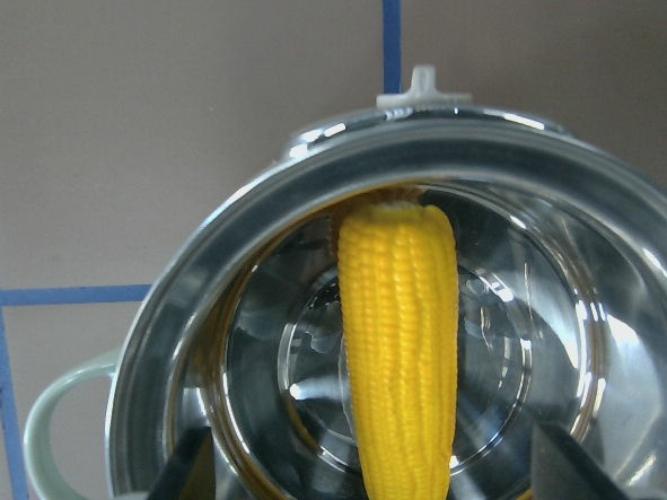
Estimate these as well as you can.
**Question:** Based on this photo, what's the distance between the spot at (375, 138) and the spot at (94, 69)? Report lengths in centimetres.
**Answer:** 20.0

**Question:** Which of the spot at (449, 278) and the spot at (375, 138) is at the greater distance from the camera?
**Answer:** spot at (449, 278)

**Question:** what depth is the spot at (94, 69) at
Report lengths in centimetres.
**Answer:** 28.6

